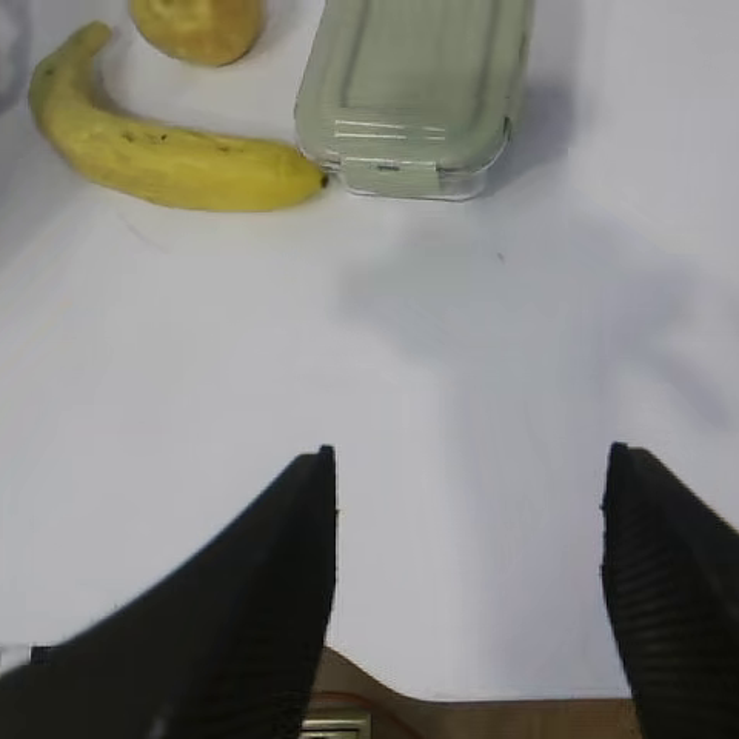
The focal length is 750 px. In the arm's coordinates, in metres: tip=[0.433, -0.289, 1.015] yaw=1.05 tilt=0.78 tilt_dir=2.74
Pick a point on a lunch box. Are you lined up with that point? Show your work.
Lunch box: at (417, 86)
Spot straight below the gripper: (518, 568)
Offset right in the image ~ -0.036 m
Offset up in the image ~ 0.214 m
Image right, in the arm's axes = (cos(yaw), sin(yaw)) = (cos(1.05), sin(1.05)) = (0.498, 0.867)
Image up, in the arm's axes = (-sin(yaw), cos(yaw)) = (-0.867, 0.498)
Move = offset right * image right + offset up * image up = -0.036 * (0.498, 0.867) + 0.214 * (-0.867, 0.498) = (-0.203, 0.075) m
Goal = tip + move = (0.433, -0.289) + (-0.203, 0.075) = (0.230, -0.214) m
Distance to move = sqrt((-0.203)**2 + 0.075**2) = 0.216 m
Lined up (within 0.02 m)? 0.216 >= 0.02, so no
